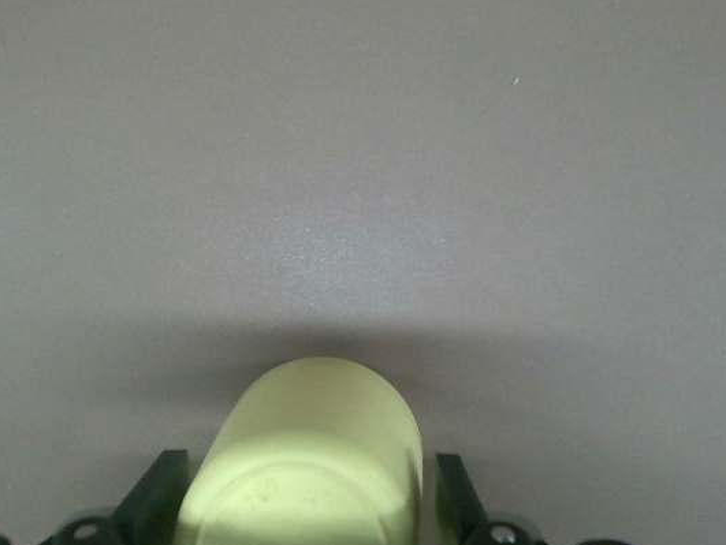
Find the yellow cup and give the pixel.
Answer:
(302,500)

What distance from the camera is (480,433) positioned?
7.80 inches

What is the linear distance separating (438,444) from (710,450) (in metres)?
0.102

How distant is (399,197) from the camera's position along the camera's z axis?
0.669 feet

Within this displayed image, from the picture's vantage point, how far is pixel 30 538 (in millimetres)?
195

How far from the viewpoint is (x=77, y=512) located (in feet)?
0.638

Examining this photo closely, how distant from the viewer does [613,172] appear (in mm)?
205

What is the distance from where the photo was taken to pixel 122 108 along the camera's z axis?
20.6 cm

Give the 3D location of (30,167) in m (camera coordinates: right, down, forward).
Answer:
(-0.130, -0.041, 0.204)

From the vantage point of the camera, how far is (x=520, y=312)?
0.201 metres

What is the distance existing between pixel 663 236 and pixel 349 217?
120 mm

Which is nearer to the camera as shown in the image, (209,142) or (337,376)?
(337,376)

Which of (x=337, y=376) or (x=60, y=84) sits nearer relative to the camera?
(x=337, y=376)

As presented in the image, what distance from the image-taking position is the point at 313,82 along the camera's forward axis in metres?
0.207

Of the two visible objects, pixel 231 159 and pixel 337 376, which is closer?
pixel 337 376

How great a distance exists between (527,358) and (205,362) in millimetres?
122

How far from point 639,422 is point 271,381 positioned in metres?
0.138

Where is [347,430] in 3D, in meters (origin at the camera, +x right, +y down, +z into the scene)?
(-0.004, 0.040, 0.133)
